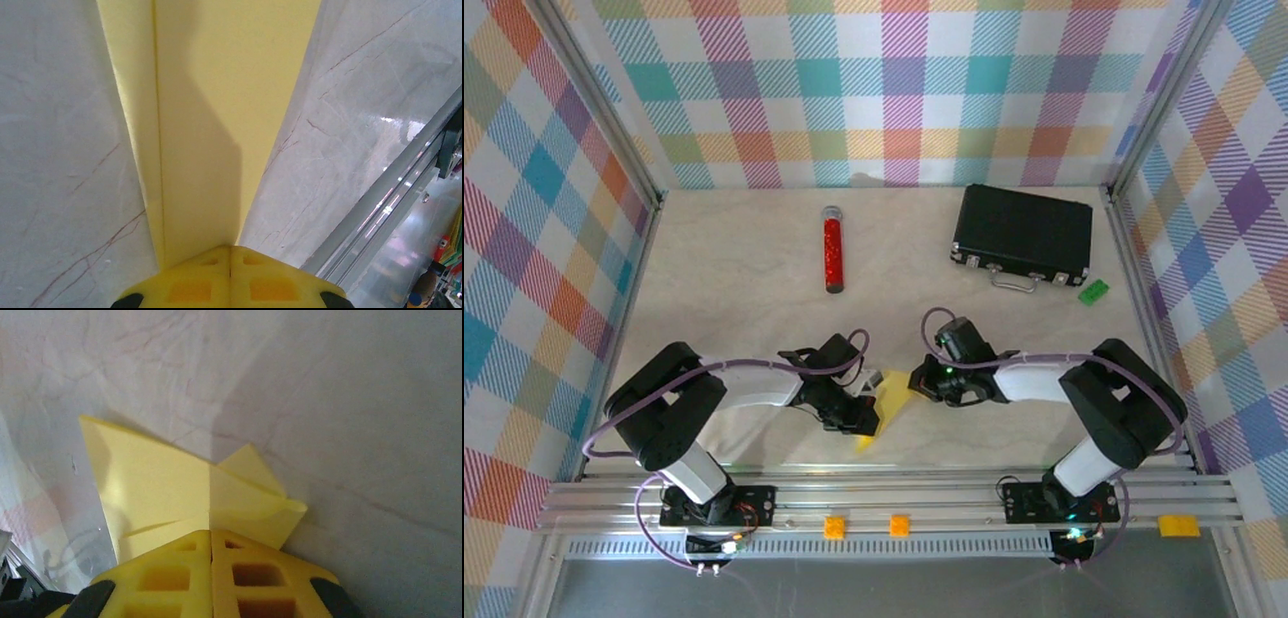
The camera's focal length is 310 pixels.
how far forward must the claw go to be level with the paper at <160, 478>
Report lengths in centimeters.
1.6 centimetres
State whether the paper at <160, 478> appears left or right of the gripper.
left
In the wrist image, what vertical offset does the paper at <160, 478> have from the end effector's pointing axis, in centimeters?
up 1.4 centimetres
